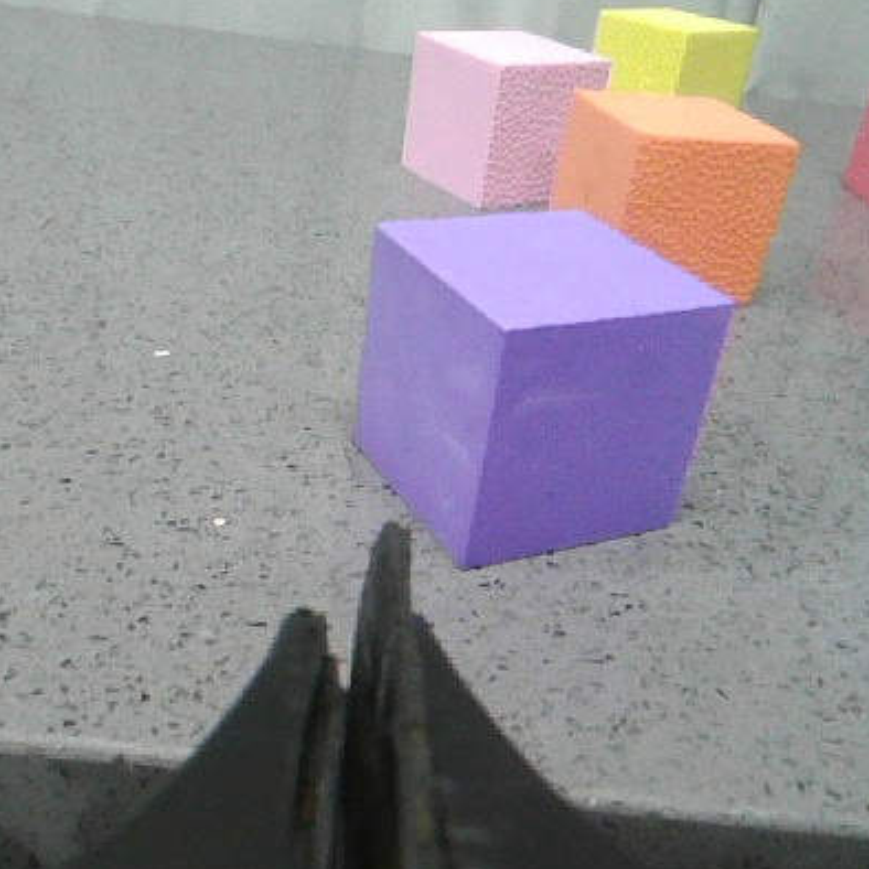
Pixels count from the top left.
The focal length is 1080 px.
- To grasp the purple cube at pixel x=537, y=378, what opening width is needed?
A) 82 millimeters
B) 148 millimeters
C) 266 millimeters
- A) 82 millimeters
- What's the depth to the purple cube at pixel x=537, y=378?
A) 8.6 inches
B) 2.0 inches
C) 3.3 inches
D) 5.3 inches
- A) 8.6 inches
